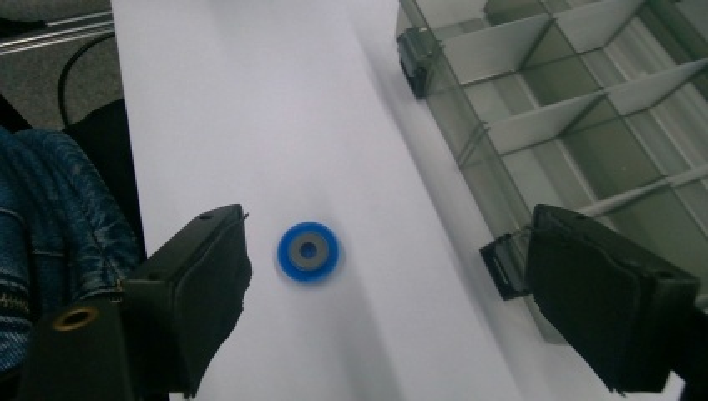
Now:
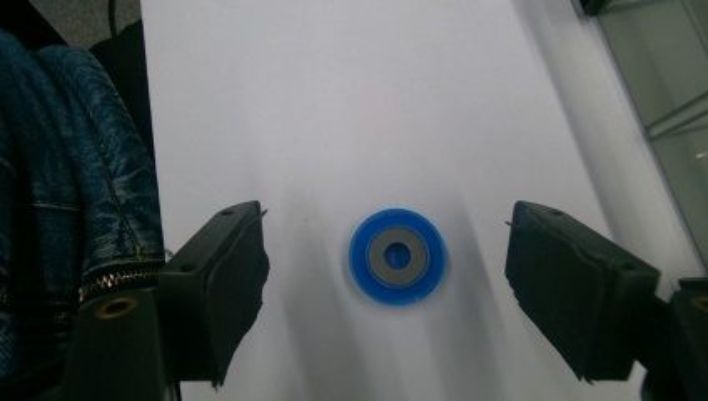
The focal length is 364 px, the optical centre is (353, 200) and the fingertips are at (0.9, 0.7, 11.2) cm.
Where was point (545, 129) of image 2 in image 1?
[399, 167]
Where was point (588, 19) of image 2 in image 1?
[420, 99]
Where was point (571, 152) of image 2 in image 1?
[417, 181]
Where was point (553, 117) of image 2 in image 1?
[404, 159]
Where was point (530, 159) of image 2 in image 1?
[391, 187]
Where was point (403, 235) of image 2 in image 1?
[311, 237]
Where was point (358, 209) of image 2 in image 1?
[282, 224]
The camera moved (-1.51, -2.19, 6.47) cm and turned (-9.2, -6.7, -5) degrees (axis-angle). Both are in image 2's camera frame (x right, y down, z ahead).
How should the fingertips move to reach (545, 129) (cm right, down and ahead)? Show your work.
Same point in image 1: (399, 167)
Lens distortion: small
Without the rotation = (399, 167) rotated by (9.2, 6.7, 5) degrees = (451, 112)
Parallax in x = 451 − 545 = -94 px
Pixels from centre = 451 − 353 = 98 px
Depth = (focal length × move right − pixels from centre × move ahead) ÷ parallax = (364 × (-1.51) − 98 × 6.47) ÷ (-94) = (-549.64 − 634.06) ÷ (-94) = -1183.7 ÷ (-94) = 12.6 cm
Right of the camera = (x − centre x) × depth ÷ focal length = (545 − 353) × 12.6 ÷ 364 = 6.6 cm
Down from the camera = (y − centre y) × depth ÷ focal length = (129 − 200) × 12.6 ÷ 364 = -2.5 cm
Offset = (right, down, depth) − fingertips = (6.6, -2.5, 12.6) − (0.9, 0.7, 11.2) = (5.7, -3.2, 1.4) cm
Between the fingers? no
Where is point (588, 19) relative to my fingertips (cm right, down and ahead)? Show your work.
Same point in image 1: (420, 99)
Lens distortion: small
Without the rotation = (420, 99) rotated by (9.2, 6.7, 5) degrees = (483, 37)
Parallax in x = 483 − 588 = -105 px
Pixels from centre = 483 − 353 = 130 px
Depth = (focal length × move right − pixels from centre × move ahead) ÷ parallax = (364 × (-1.51) − 130 × 6.47) ÷ (-105) = (-549.64 − 841.1) ÷ (-105) = -1390.74 ÷ (-105) = 13.2 cm
Right of the camera = (x − centre x) × depth ÷ focal length = (588 − 353) × 13.2 ÷ 364 = 8.5 cm
Down from the camera = (y − centre y) × depth ÷ focal length = (19 − 200) × 13.2 ÷ 364 = -6.6 cm
Offset = (right, down, depth) − fingertips = (8.5, -6.6, 13.2) − (0.9, 0.7, 11.2) = (7.6, -7.3, 2.0) cm
Between the fingers? no
